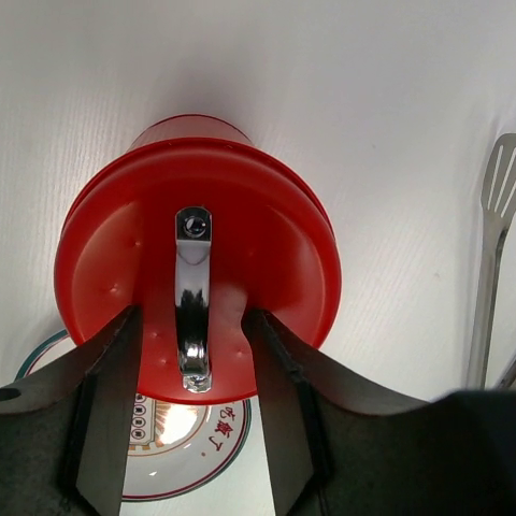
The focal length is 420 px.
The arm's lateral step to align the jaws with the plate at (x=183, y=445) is 1.8cm to the left.
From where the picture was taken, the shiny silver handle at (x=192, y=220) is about 13.5cm away.
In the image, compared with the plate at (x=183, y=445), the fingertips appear higher.
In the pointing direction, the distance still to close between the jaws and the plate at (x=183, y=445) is 3.9cm.
